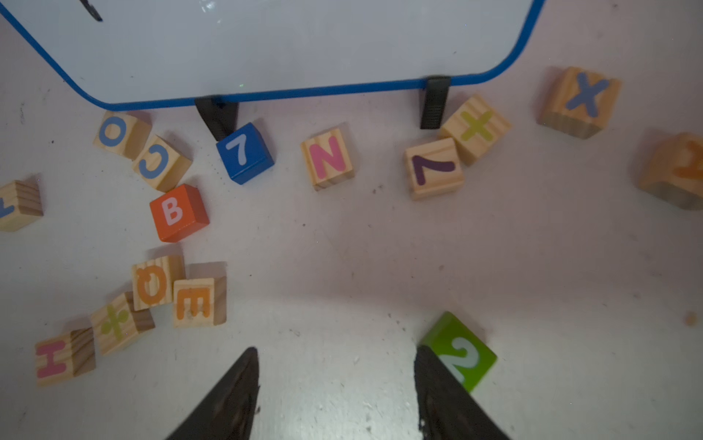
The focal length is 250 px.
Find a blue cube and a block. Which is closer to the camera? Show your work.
Blue cube: at (245, 154), depth ≈ 17.6 cm
Block: at (577, 112), depth ≈ 15.3 cm
Comparison: 15.3 < 17.6
Answer: block
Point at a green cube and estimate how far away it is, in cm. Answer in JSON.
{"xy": [465, 355], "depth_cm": 13.7}
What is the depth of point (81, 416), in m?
0.18
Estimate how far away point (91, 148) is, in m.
0.21
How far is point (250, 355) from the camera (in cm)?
8.8
